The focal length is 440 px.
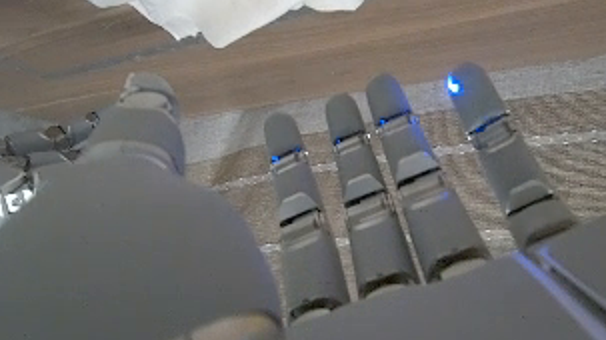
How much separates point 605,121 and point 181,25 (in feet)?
1.605

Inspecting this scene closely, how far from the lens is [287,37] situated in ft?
1.586

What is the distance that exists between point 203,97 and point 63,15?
274mm

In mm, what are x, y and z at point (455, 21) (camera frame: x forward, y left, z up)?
(448, -152, 137)

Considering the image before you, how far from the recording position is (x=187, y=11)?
0.387 m

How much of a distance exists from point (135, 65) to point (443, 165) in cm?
41.9

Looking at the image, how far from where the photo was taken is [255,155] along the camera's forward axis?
2.480ft

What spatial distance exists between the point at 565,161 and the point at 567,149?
0.045 feet

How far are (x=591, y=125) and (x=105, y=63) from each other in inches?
23.33

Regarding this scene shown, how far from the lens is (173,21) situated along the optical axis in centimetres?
41.1

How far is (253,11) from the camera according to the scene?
1.160 feet

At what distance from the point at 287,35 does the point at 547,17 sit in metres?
0.260

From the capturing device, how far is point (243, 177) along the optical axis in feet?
2.496

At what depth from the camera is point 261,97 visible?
2.262 ft

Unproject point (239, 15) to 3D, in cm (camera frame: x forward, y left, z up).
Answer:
(36.5, 5.2, 11.6)

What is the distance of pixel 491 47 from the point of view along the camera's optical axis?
51.2cm

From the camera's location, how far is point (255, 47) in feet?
1.670

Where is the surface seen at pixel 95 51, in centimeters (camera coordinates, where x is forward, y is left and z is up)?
(51.3, 23.9, 12.5)
